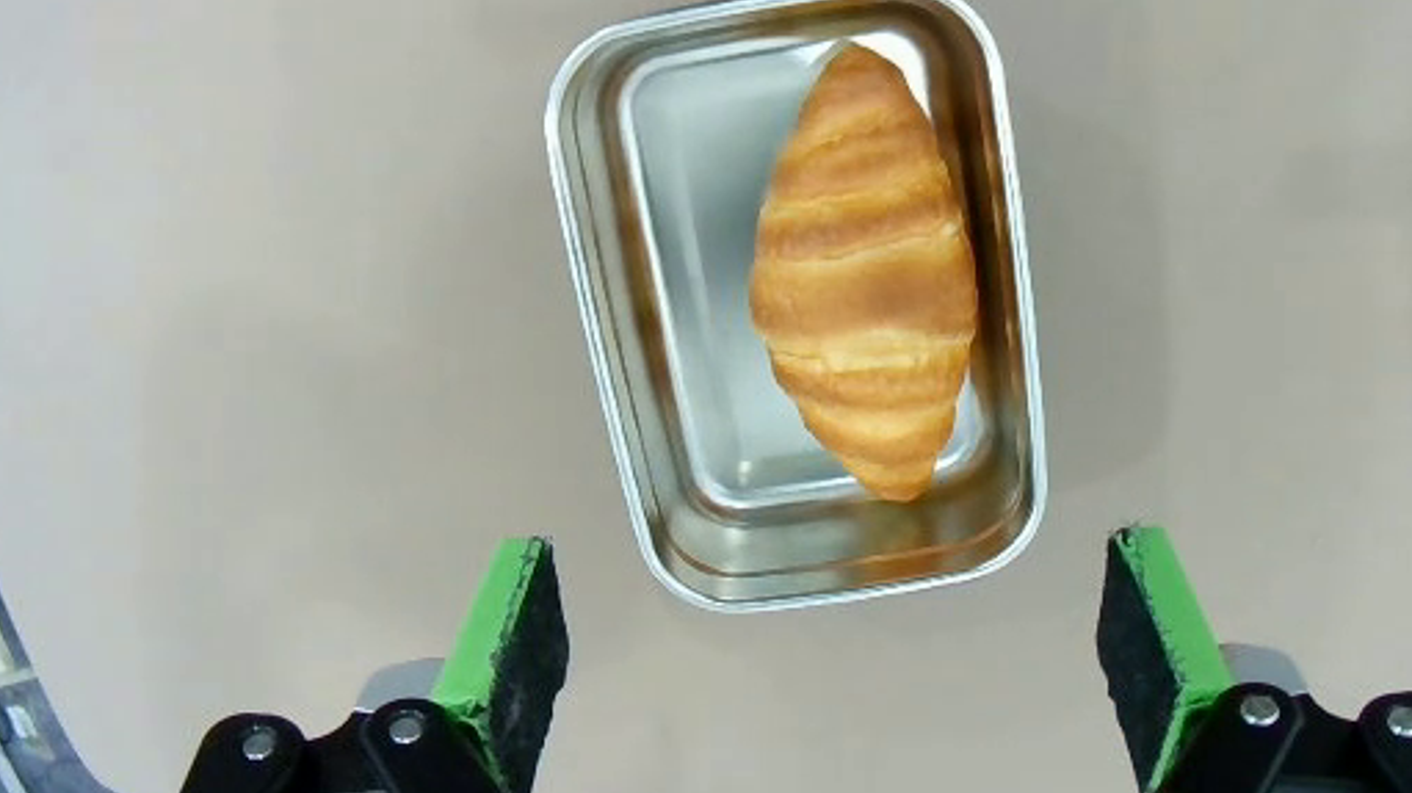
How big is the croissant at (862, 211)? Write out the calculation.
Actual span ≈ 13.8 cm
Endpoints: (862, 48), (862, 482)
Span in pixels = 482 − 48 = 434 px
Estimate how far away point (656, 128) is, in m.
0.32
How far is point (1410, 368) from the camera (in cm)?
34.2
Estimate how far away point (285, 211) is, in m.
0.33
